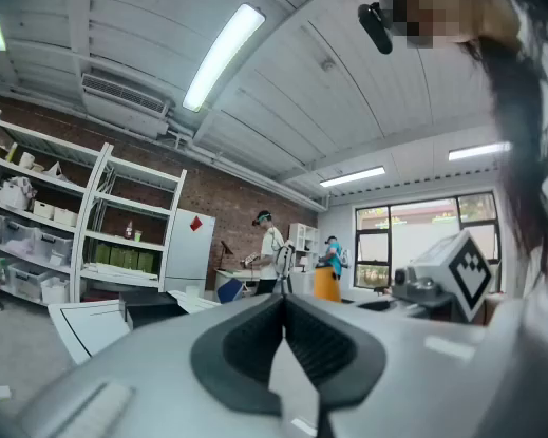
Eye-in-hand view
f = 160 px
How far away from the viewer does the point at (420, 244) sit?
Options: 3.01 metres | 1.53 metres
3.01 metres

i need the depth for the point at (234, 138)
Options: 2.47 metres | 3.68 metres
2.47 metres

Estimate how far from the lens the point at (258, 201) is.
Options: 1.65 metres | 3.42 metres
3.42 metres

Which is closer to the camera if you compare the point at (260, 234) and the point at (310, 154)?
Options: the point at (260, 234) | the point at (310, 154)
the point at (310, 154)

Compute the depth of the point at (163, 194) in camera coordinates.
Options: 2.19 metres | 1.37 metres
2.19 metres

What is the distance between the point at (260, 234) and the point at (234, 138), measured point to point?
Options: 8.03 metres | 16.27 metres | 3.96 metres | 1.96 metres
1.96 metres

